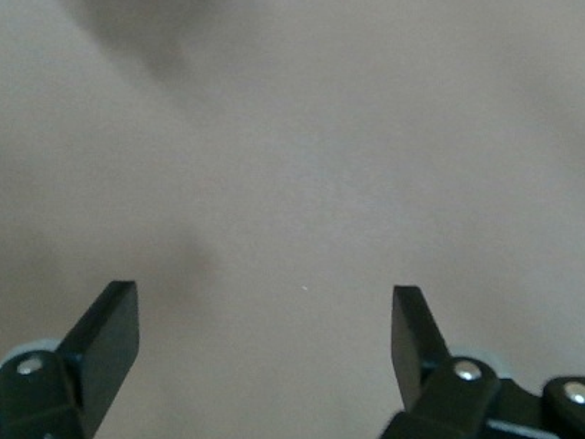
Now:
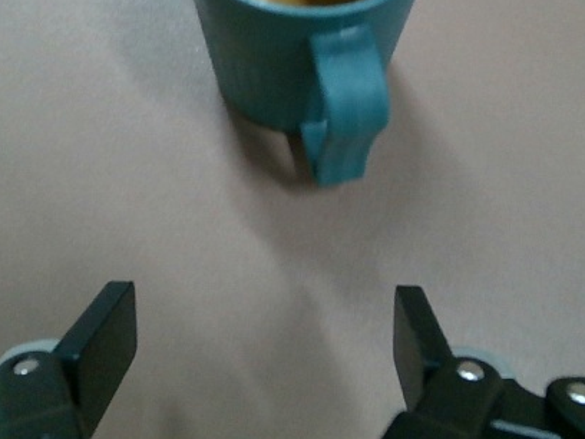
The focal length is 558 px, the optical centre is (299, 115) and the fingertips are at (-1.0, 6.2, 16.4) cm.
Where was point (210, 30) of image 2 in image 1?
out of view
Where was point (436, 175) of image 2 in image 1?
out of view
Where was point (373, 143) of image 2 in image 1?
out of view
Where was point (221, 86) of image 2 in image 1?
out of view
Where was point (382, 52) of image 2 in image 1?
out of view
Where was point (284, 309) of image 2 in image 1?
[110, 89]
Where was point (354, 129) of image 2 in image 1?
out of view
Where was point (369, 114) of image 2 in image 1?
out of view
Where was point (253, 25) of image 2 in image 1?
out of view
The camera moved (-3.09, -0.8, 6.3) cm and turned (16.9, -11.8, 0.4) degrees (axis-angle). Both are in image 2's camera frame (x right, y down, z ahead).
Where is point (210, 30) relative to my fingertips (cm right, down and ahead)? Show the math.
In image 1: out of view, so can't triangulate
Depth ≈ 18.7 cm
Right of the camera = (x - centre x) * depth / focal length = (210 - 299) * 18.7 / 558 = -3.0 cm
Down from the camera = (y - centre y) * depth / focal length = (30 - 115) * 18.7 / 558 = -2.8 cm
From the fingertips = (right, down, depth) - fingertips = (-3.0, -2.8, 18.7) - (-1.0, 6.2, 16.4) = (-2.0, -9.0, 2.3) cm
Would the fingertips close on that exact spot? no
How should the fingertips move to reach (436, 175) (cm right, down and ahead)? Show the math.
In image 1: out of view, so can't triangulate
Depth ≈ 22.9 cm
Right of the camera = (x - centre x) * depth / focal length = (436 - 299) * 22.9 / 558 = 5.6 cm
Down from the camera = (y - centre y) * depth / focal length = (175 - 115) * 22.9 / 558 = 2.5 cm
From the fingertips = (right, down, depth) - fingertips = (5.6, 2.5, 22.9) - (-1.0, 6.2, 16.4) = (6.6, -3.7, 6.5) cm
Would the fingertips close on that exact spot? no
